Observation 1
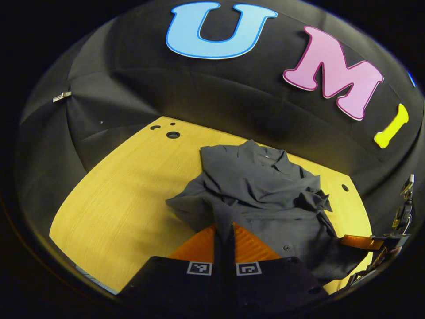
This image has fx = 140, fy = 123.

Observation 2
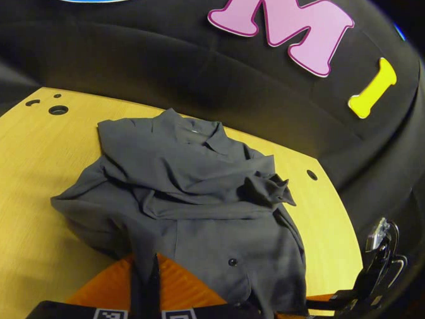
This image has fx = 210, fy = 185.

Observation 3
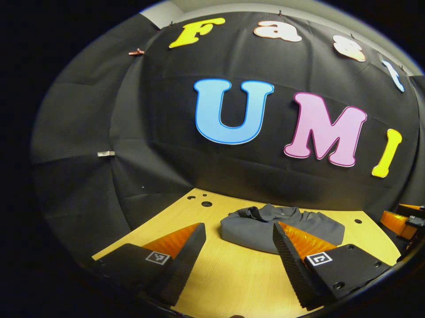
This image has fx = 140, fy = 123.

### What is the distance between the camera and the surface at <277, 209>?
The depth is 22.0 inches.

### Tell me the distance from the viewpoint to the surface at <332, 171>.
About 17.2 inches.

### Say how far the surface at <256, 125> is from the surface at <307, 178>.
Approximately 13.4 inches.

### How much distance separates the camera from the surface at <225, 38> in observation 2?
The depth is 14.5 inches.

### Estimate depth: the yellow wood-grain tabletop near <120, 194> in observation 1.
Around 11.2 inches.

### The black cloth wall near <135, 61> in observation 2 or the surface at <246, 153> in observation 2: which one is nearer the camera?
The black cloth wall near <135, 61> in observation 2 is closer to the camera.

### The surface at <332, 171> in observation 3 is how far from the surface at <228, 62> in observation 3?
Close to 27.9 inches.

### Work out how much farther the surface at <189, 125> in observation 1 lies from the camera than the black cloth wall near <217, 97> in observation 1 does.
Estimated 6.5 inches.

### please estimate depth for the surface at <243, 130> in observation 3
It's roughly 21.3 inches from the lens.

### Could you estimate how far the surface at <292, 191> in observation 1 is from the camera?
12.3 inches from the camera.

